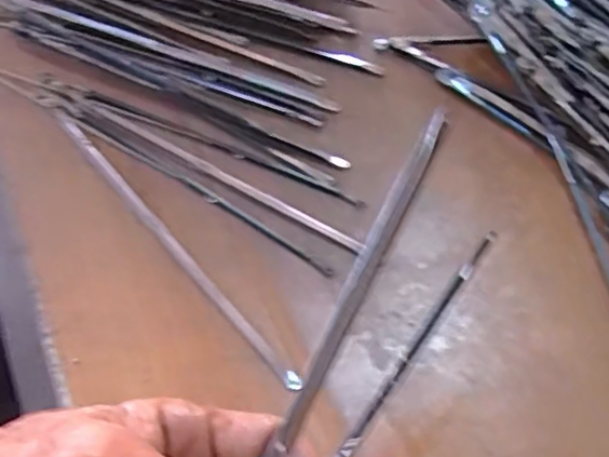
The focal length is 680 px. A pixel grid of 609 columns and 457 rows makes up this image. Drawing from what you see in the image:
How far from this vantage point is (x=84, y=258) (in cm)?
30.4

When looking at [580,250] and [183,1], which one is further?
[183,1]

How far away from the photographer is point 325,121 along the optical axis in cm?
31.9

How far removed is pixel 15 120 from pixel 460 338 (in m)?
0.23

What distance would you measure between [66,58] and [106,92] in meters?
0.03

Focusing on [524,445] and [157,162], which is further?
[157,162]

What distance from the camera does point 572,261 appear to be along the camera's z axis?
27.5cm

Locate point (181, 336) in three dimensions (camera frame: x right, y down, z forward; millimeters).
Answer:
(-48, 43, 284)

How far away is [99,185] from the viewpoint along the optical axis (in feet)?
1.04

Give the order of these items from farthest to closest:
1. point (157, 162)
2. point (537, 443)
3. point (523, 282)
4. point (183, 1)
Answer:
point (183, 1) > point (157, 162) > point (523, 282) > point (537, 443)

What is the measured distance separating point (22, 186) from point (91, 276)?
0.184ft

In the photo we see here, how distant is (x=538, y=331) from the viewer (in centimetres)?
26.4

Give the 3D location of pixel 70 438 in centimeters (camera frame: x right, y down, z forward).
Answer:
(-6.1, 5.5, 19.4)

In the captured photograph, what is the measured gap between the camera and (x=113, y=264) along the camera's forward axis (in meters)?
0.30

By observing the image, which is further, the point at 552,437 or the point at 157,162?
the point at 157,162

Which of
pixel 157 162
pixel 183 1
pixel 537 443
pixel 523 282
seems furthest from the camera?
pixel 183 1

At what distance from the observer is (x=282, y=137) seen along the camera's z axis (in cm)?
31.7

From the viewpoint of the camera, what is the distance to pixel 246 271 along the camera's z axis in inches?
11.41

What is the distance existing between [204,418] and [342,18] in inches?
8.16

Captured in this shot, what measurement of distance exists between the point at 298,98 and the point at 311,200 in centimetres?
5.6

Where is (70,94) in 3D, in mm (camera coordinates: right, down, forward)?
(-111, -65, 339)

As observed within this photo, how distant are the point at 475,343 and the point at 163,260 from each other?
13.3 cm

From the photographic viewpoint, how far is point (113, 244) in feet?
1.00
